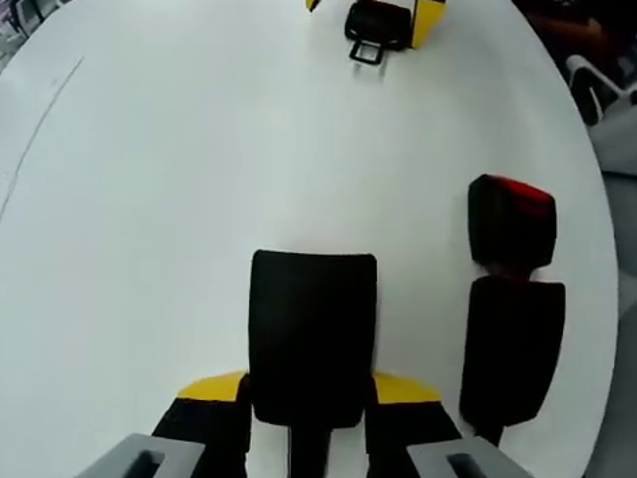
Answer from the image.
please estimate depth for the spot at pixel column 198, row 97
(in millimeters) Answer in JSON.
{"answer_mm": 171}
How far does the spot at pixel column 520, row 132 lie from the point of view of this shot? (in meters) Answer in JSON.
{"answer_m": 0.165}
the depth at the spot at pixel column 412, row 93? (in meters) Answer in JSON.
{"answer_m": 0.170}
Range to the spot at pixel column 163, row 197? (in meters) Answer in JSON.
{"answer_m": 0.151}
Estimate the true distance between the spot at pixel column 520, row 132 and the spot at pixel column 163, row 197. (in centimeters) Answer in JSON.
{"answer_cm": 25.1}
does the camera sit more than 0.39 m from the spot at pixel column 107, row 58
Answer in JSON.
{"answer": false}
